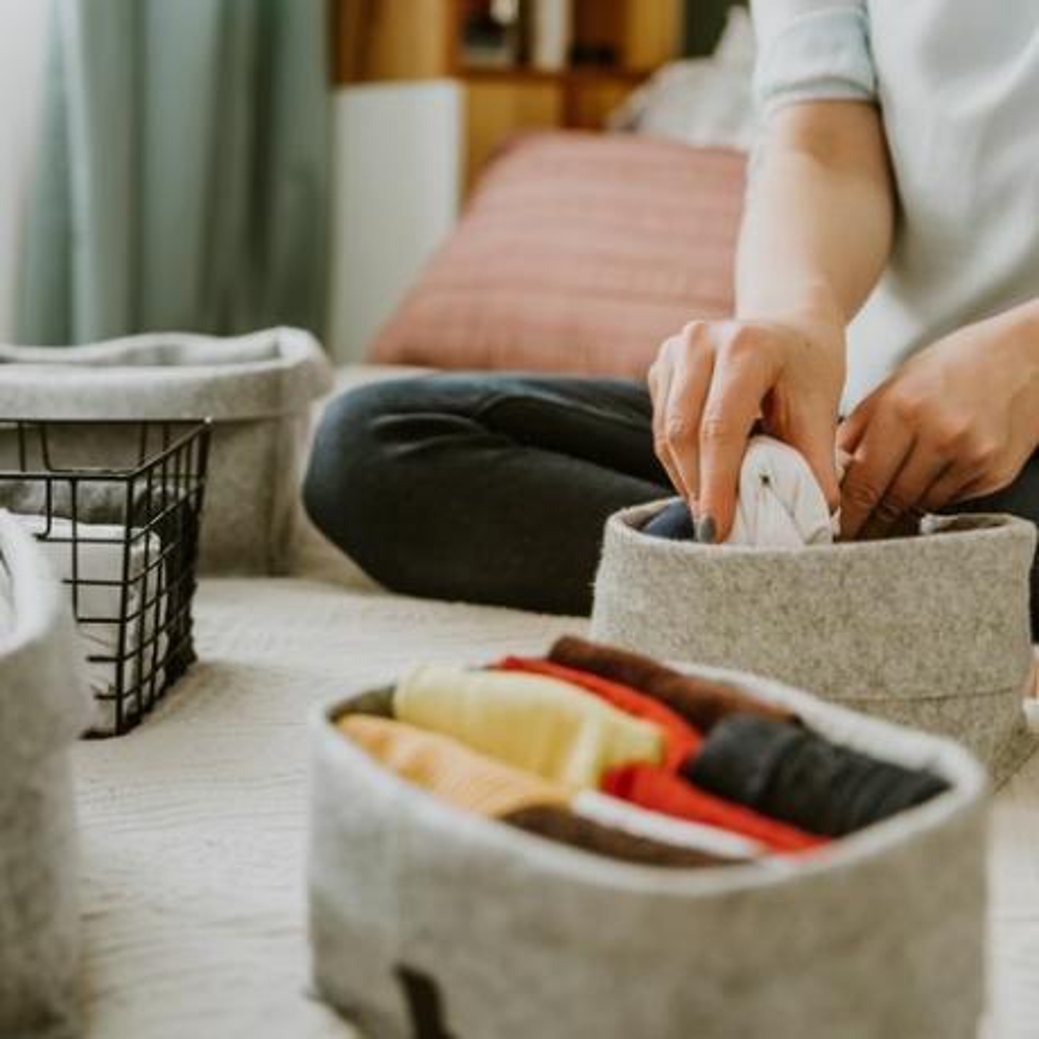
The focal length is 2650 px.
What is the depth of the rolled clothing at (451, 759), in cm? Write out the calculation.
Edge pixels: (345, 715), (548, 807)
Real span ≈ 10.3 cm
Span in the image = sqrt((548 - 345)^2 + (807 - 715)^2) = 223 px
Distance from the camera = focal length * real span / span in the image = 2650 * 10.3 / 223 = 122.4 cm
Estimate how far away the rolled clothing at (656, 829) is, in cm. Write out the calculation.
Edge pixels: (573, 800), (760, 856)
Real span ≈ 8.7 cm
Span in the image = sqrt((760 - 573)^2 + (856 - 800)^2) = 195 px
Distance from the camera = focal length * real span / span in the image = 2650 * 8.7 / 195 = 118.2 cm
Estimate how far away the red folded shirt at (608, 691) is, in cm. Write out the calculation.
Edge pixels: (508, 656), (689, 758)
Real span ≈ 10.1 cm
Span in the image = sqrt((689 - 508)^2 + (758 - 656)^2) = 208 px
Distance from the camera = focal length * real span / span in the image = 2650 * 10.1 / 208 = 128.7 cm
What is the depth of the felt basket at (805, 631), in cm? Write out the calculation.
Edge pixels: (591, 631), (1034, 651)
Real span ≈ 25.0 cm
Span in the image = sqrt((1034 - 591)^2 + (651 - 631)^2) = 443 px
Distance from the camera = focal length * real span / span in the image = 2650 * 25.0 / 443 = 149.5 cm
